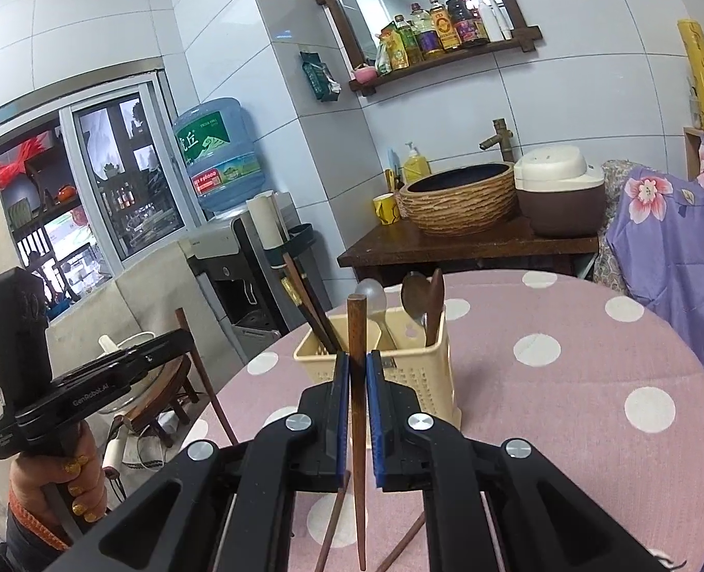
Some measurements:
Seen from the camera, point (180,142) lies at a depth of 35.0 inches.
The z-distance from the camera to point (222,398) is 20.8 inches.
Between point (437,283) and point (505,39), the distance is 39.0 inches.
